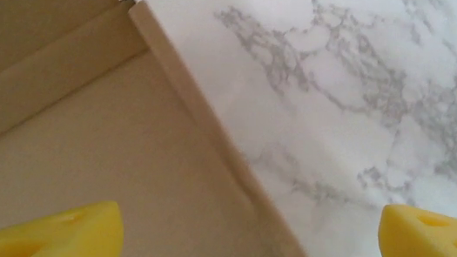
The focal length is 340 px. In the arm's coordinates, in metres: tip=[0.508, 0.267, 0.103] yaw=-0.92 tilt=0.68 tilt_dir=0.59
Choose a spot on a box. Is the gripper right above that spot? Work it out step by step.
Box: pixel (84, 119)
Going straight down, the gripper lands at: (244, 197)
Offset right in the picture ≈ -0.087 m
Offset up in the picture ≈ 0.040 m
Picture right, in the arm's axes = (cos(yaw), sin(yaw)) = (cos(-0.92), sin(-0.92)) = (0.606, -0.796)
Picture up, in the arm's axes = (-sin(yaw), cos(yaw)) = (0.796, 0.606)
Move = offset right × picture right + offset up × picture up = -0.087 × (0.606, -0.796) + 0.040 × (0.796, 0.606) = (-0.021, 0.093) m
Goal = tip + move = (0.508, 0.267) + (-0.021, 0.093) = (0.487, 0.360) m
Length of the move = √((-0.021)² + 0.093²) = 0.095 m
Lined up (within 0.02 m)? 0.095 ≥ 0.02, so no
